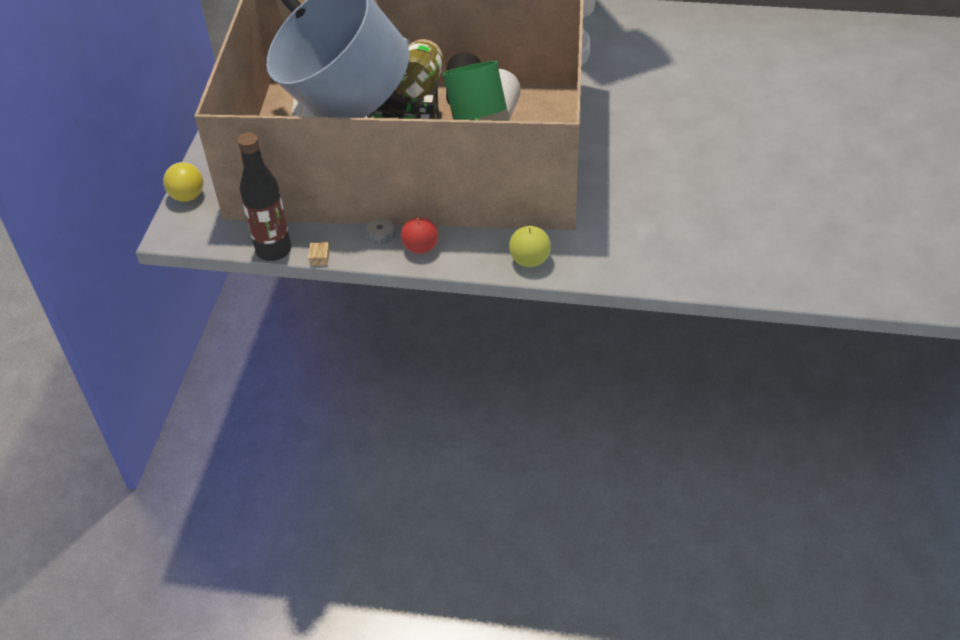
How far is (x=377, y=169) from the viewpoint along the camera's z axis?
1837mm

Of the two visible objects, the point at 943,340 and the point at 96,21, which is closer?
the point at 96,21

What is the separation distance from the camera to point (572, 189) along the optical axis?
1.836 meters

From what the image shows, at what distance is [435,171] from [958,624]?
1.334 m

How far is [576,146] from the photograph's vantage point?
177.0 centimetres

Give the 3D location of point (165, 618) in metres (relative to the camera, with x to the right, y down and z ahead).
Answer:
(-0.621, 0.589, 2.255)

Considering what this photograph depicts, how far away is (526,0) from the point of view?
80.19 inches

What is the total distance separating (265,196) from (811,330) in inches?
57.70

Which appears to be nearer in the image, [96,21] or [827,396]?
[96,21]

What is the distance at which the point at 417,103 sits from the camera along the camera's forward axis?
203.9 centimetres

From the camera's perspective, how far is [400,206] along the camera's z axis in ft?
6.212

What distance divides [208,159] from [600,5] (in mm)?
931

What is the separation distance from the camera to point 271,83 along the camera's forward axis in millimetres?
2200

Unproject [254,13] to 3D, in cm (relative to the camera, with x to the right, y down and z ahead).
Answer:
(-41.0, -55.8, 207.8)

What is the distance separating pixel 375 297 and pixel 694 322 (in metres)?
0.779

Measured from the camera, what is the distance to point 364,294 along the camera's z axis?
2829mm

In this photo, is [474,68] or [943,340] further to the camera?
[943,340]
